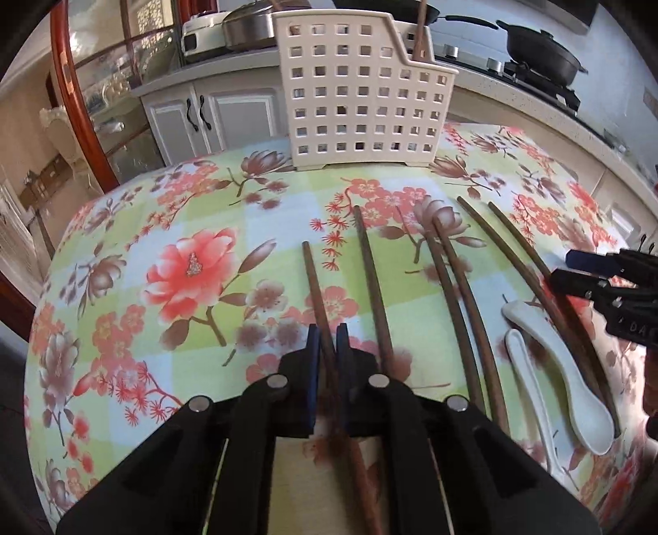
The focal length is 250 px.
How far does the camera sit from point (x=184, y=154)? 81.6 centimetres
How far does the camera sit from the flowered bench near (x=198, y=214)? 19.2 centimetres
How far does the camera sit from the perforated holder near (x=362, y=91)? 16.2 centimetres
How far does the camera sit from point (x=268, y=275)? 15.4 centimetres
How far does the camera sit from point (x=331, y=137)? 19.5 centimetres
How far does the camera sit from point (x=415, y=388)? 11.3 centimetres
